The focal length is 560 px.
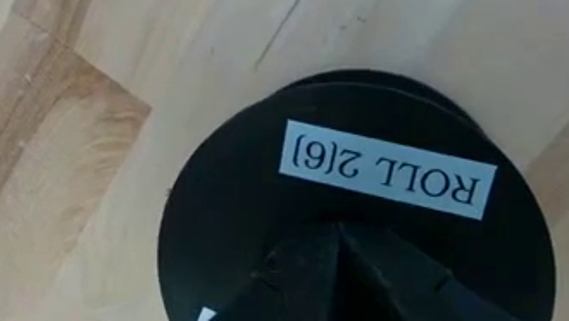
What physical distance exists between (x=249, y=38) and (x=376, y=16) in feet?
0.092

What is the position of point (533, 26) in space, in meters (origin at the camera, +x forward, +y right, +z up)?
(0.114, 0.051, 0.027)

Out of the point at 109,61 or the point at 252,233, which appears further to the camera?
the point at 109,61

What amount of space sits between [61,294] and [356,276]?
3.63 inches

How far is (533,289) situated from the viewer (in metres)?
0.097

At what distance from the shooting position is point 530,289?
0.317 feet

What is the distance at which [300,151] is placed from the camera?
0.096 meters

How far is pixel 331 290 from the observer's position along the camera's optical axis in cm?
7.1

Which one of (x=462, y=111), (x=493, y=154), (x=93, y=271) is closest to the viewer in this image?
(x=493, y=154)

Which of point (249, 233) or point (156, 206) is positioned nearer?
point (249, 233)

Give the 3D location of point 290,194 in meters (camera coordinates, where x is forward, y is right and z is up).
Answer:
(0.097, 0.001, -0.006)

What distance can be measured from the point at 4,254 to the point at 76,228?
22 mm

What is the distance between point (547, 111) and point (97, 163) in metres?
0.102

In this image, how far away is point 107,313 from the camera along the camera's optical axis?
14.0cm

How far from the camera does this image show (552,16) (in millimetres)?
113

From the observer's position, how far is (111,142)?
132 millimetres

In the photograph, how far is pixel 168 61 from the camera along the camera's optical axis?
0.414 feet

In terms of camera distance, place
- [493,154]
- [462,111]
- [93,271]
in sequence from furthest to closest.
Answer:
[93,271] → [462,111] → [493,154]

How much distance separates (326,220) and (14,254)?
8.9cm

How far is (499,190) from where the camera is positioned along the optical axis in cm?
9.4

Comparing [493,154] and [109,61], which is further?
[109,61]

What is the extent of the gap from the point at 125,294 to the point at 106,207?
22 mm

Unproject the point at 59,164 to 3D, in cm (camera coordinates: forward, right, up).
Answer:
(13.5, -5.5, -0.1)
